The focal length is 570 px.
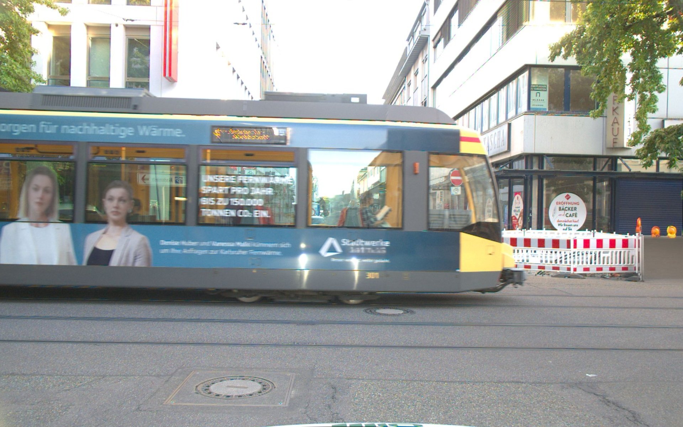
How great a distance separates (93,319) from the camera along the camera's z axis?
818 cm

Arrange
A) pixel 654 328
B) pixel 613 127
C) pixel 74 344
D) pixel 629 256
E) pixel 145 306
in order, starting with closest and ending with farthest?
pixel 74 344
pixel 654 328
pixel 145 306
pixel 629 256
pixel 613 127

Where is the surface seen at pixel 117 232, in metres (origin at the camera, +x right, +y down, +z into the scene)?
(-3.72, 0.34, 9.29)

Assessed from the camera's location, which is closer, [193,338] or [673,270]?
[193,338]

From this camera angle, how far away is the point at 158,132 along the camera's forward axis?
938 cm

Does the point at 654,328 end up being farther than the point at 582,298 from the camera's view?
No

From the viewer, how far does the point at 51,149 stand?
30.8 feet

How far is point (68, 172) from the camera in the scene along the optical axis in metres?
9.30

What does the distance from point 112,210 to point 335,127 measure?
3831mm

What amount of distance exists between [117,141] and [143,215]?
1.22 metres

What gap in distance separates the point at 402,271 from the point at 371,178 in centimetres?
154

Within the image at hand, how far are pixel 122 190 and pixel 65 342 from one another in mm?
3180

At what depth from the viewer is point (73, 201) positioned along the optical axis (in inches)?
365

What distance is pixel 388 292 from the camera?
10.0 meters

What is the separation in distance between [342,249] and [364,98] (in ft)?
8.36

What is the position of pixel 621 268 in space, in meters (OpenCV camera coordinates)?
(7.70, 1.56, 16.11)

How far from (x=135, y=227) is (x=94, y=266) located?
882 millimetres

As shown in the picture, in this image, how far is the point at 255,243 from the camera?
939 centimetres

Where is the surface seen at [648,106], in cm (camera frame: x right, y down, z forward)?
(1091, -357, 2080)

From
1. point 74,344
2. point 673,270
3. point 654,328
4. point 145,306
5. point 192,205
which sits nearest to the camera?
point 74,344

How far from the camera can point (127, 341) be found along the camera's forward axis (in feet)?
22.5

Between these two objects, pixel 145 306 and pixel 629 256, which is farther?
pixel 629 256

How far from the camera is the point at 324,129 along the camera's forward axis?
9.50 metres
